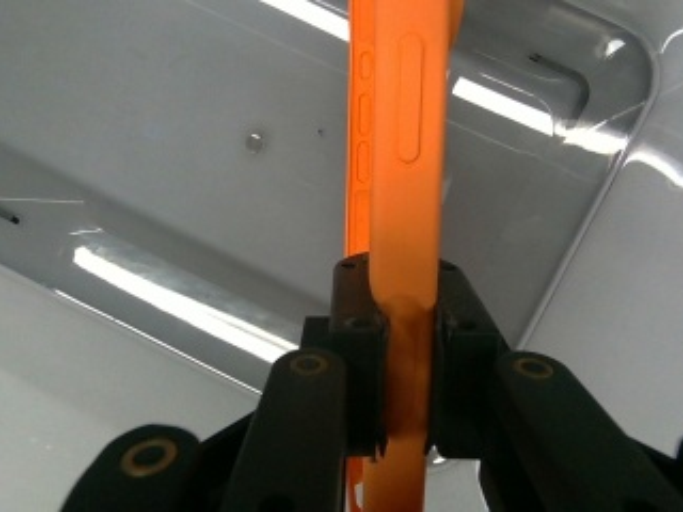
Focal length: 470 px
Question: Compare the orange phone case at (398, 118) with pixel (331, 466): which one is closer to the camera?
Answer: pixel (331, 466)

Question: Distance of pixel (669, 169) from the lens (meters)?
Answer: approximately 0.148 m

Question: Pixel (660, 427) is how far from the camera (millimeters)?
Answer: approximately 157 mm

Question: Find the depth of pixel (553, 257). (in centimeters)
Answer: approximately 15.4 cm

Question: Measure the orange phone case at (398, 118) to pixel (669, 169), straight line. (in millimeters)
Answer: approximately 125 mm

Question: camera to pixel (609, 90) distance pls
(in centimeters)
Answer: approximately 14.6 cm

